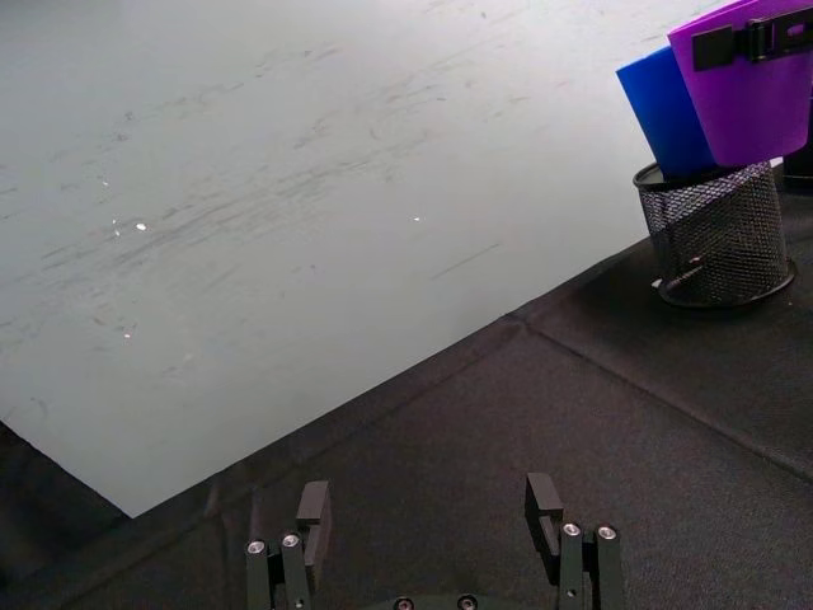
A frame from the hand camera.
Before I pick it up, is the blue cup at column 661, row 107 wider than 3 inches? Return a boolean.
false
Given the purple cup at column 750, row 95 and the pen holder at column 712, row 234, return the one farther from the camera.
pen holder
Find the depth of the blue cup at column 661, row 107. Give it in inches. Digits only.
12.6
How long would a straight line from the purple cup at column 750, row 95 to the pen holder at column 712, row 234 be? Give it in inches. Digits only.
3.4
